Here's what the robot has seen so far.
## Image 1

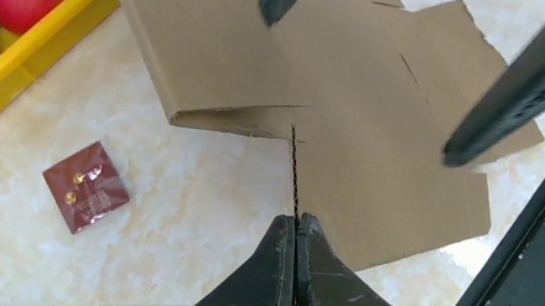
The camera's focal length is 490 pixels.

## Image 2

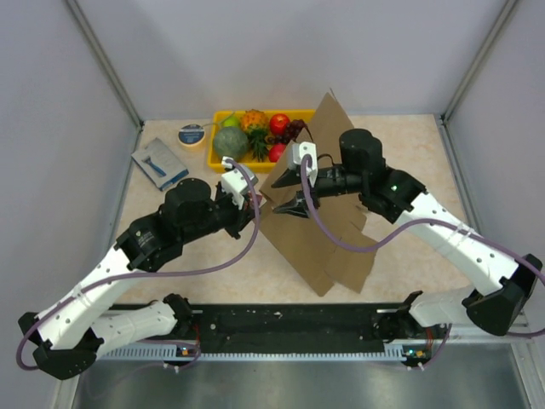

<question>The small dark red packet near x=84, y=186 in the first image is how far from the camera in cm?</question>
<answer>I'd estimate 44.4 cm.</answer>
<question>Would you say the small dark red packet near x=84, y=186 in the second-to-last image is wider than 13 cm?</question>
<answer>No.</answer>
